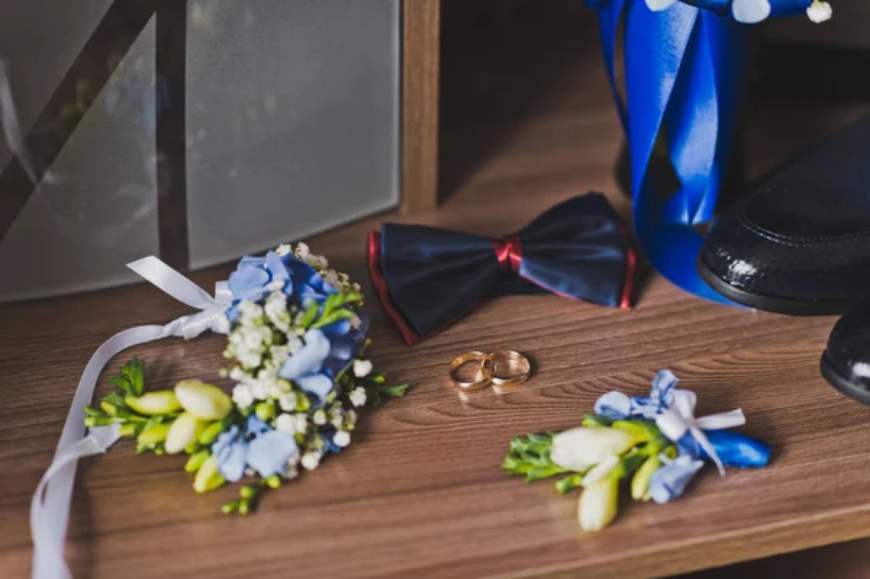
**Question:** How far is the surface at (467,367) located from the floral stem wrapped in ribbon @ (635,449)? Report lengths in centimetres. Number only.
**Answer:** 10.1

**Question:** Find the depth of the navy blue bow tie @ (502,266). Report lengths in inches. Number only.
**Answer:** 29.3

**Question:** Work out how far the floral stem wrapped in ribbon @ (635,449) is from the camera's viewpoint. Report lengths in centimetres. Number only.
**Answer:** 63.2

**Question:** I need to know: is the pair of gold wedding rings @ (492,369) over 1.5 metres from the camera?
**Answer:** no

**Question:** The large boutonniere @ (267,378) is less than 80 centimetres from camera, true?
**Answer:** yes

